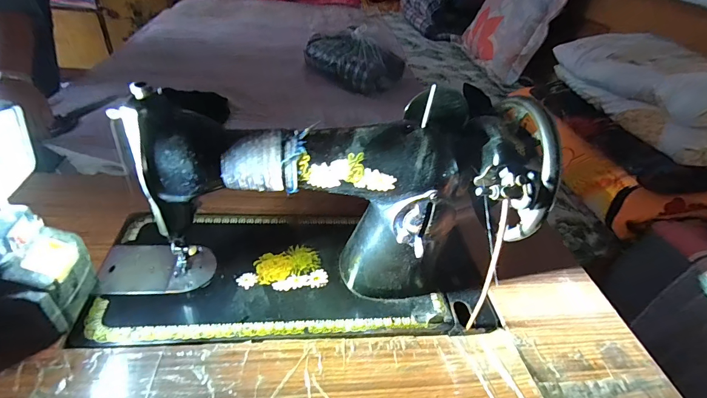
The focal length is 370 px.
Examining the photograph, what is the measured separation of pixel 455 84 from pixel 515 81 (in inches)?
8.96

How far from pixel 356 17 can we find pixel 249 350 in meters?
1.826

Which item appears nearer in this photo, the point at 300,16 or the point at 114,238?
the point at 114,238

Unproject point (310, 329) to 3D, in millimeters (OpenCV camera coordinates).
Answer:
(-43, 130, 362)

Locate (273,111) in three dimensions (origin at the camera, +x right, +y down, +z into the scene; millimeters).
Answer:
(-208, -227, 946)

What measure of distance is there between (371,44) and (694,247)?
93.7cm

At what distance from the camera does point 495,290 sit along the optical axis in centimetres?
41.9

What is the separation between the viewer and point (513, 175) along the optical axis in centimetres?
29.3

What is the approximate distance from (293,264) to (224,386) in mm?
144

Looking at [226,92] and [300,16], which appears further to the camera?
[300,16]

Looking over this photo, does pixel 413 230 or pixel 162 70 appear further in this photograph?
pixel 162 70

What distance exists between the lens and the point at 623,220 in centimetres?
69.1

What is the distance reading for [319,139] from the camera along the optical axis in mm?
306

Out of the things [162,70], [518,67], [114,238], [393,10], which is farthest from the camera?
[393,10]

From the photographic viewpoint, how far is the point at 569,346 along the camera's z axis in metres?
0.377

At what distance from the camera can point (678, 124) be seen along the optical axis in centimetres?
64.2

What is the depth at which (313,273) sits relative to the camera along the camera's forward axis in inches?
16.30

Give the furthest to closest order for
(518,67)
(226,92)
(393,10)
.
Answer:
1. (393,10)
2. (518,67)
3. (226,92)

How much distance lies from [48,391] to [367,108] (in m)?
0.899

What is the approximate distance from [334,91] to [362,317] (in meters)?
0.835

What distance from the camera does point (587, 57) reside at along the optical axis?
82.0 centimetres

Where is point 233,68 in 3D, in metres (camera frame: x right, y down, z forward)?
(-0.384, -0.417, 1.169)

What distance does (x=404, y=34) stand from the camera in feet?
5.572
